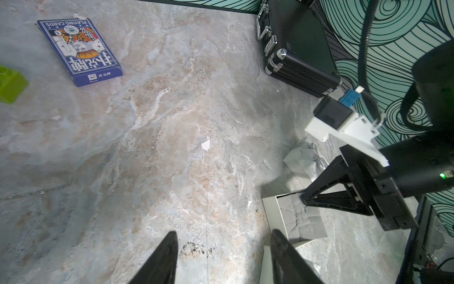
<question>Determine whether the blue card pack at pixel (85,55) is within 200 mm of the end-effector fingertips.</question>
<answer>no</answer>
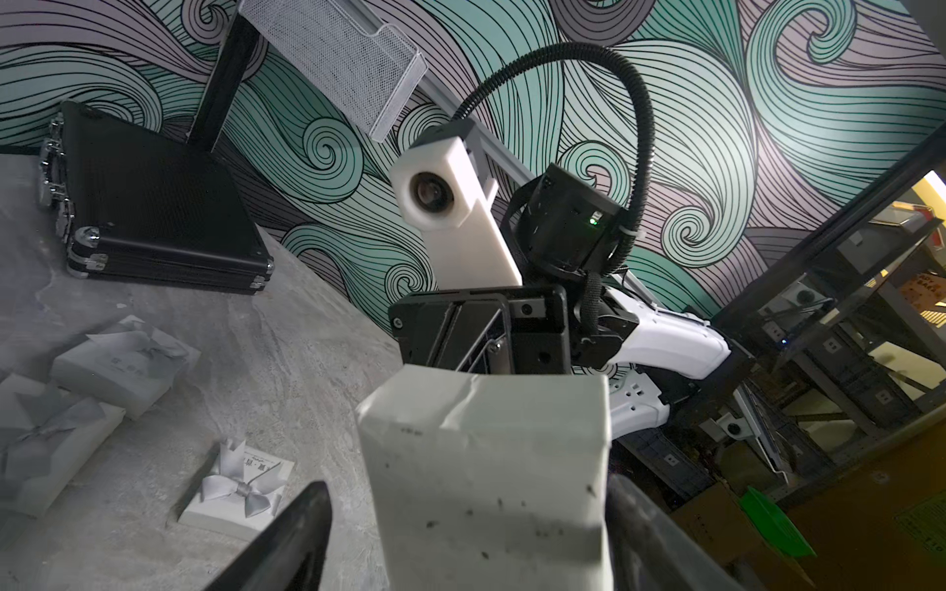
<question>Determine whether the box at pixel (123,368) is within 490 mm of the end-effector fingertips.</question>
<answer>yes</answer>
